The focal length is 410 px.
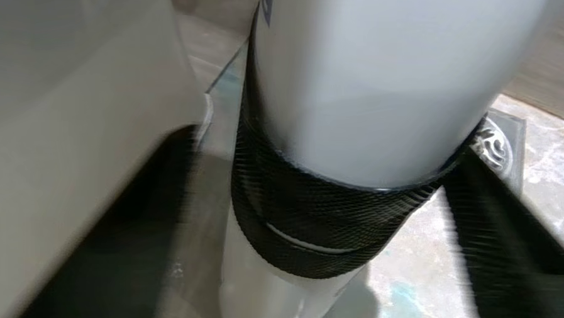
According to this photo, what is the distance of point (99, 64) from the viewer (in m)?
0.183

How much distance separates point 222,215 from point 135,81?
0.375 feet

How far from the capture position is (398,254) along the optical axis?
28.9 cm

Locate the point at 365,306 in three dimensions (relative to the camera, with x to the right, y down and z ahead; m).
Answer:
(0.054, 0.096, 0.263)

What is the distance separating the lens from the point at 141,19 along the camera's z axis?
207 mm

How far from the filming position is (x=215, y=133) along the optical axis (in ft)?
1.087

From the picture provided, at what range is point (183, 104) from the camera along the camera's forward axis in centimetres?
28.4

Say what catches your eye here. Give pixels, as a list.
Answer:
- white bottle (377, 61)

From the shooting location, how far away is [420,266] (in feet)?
0.940

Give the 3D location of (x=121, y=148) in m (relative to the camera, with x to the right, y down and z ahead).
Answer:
(-0.088, -0.006, 0.219)

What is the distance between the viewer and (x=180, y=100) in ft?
0.911

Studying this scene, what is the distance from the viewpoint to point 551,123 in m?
0.377
